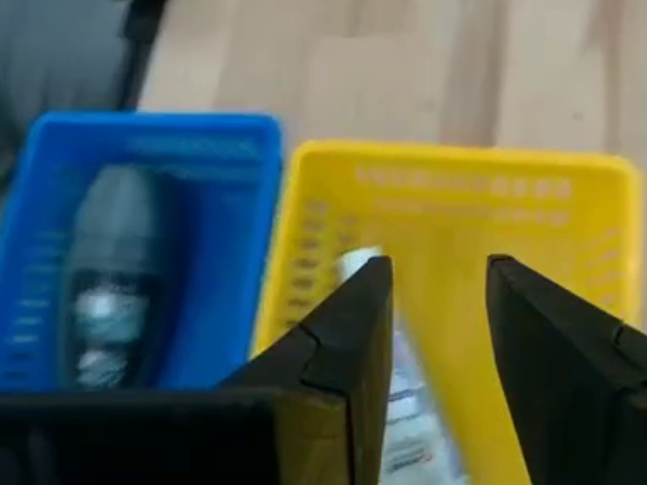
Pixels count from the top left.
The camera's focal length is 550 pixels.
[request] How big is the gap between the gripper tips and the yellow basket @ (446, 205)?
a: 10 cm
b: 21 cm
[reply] a: 10 cm
